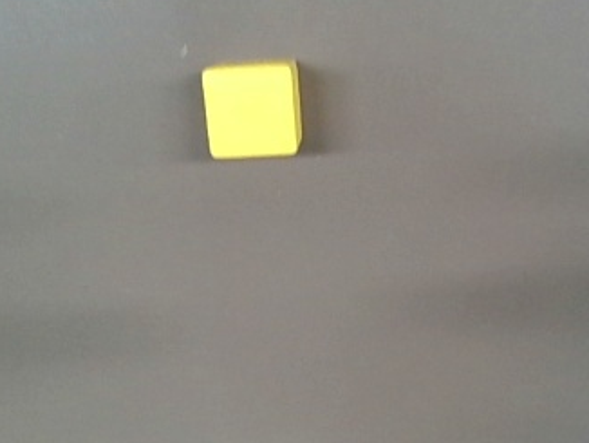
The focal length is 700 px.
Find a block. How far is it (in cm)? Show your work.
Position in the image: (248, 111)
Edges: (204, 113), (301, 107)
Size in the image = sqrt((301 - 204)**2 + (113 - 107)**2) = 97 px
True size ~ 5.4 cm
Distance = focal length * true size / size in the image = 700 * 5.4 / 97 = 39.0 cm
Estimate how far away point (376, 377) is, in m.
0.492
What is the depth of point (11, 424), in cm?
51.2
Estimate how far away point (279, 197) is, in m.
0.455
